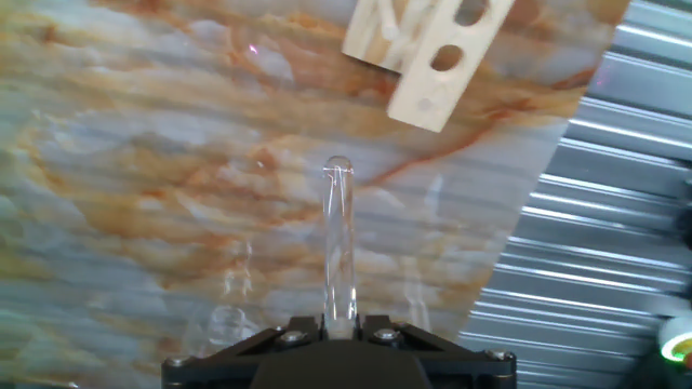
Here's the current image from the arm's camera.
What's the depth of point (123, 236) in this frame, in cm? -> 48.0
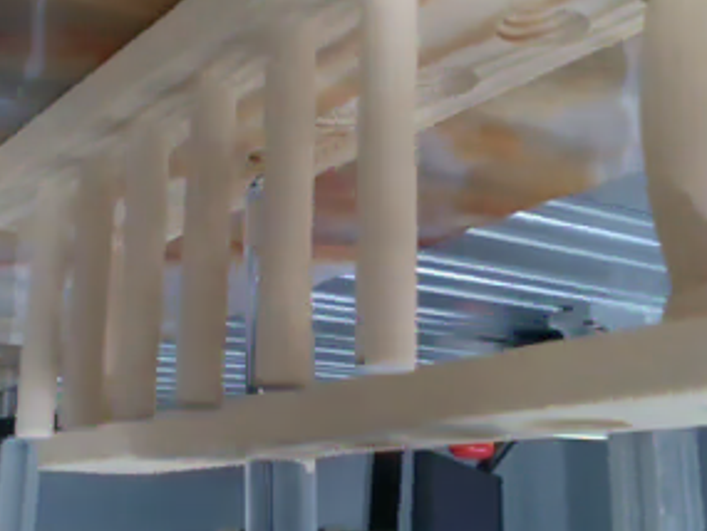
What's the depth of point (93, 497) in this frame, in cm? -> 104.1
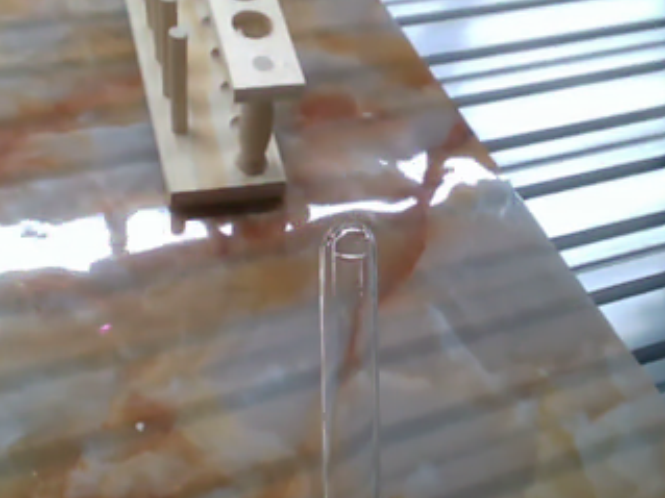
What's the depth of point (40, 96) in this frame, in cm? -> 54.2
